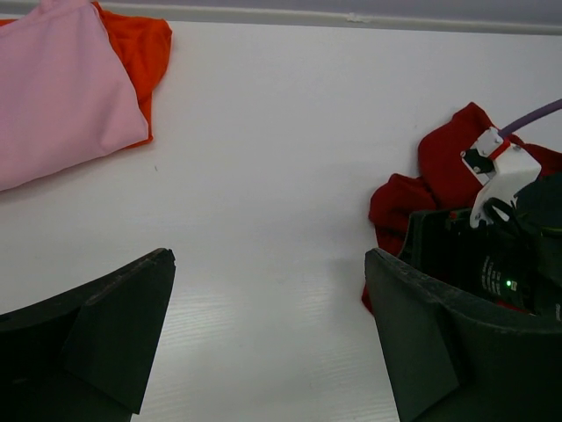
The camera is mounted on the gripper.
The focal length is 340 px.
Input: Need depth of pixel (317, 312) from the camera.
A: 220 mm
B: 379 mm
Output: B
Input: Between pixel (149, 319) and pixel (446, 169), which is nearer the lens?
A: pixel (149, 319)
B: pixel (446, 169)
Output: A
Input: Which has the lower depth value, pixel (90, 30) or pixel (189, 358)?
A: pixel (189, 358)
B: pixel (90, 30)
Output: A
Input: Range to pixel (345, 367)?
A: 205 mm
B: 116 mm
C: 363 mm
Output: C
